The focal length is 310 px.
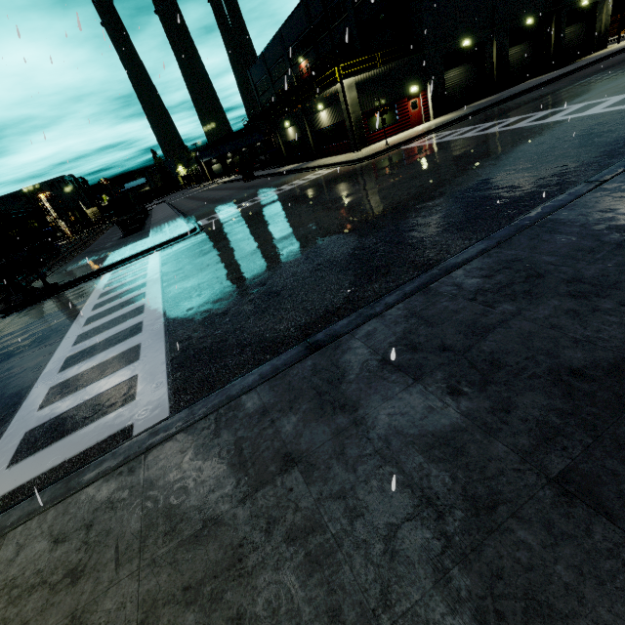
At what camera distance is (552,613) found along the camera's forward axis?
1.54 m

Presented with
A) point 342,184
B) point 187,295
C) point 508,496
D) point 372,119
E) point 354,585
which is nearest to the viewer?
point 354,585

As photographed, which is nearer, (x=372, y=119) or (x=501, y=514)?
(x=501, y=514)

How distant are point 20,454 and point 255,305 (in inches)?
171

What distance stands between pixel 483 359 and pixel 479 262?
2127 mm

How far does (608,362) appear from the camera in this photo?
8.48 feet

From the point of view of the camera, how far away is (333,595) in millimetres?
1878

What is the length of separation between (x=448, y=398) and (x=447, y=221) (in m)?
5.47

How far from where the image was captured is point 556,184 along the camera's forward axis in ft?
22.6

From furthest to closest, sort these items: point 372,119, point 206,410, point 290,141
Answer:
point 290,141 > point 372,119 > point 206,410

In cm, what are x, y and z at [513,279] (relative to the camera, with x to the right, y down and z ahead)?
(255, -42, 397)

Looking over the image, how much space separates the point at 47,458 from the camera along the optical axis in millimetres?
4371

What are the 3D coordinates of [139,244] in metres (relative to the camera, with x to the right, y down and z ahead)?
(-10.72, -4.20, 19.33)

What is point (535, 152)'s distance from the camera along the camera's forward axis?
948cm

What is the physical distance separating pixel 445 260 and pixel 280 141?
3835 cm

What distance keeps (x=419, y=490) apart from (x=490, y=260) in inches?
141

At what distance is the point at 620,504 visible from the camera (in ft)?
5.94

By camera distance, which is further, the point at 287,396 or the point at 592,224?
the point at 592,224

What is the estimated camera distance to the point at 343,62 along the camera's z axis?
32188mm

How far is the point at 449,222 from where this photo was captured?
7.00 metres

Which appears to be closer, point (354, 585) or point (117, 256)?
point (354, 585)

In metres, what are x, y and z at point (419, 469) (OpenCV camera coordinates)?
(0.80, 1.18, 2.35)

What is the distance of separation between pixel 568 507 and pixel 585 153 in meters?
9.67
